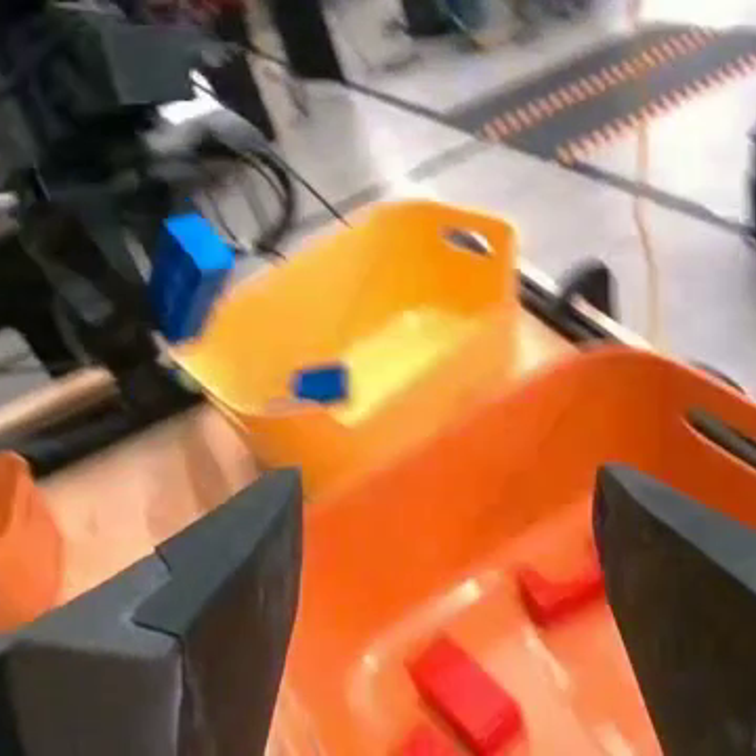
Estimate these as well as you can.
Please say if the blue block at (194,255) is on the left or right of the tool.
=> left
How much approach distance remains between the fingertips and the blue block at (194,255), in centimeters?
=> 23.5 centimeters
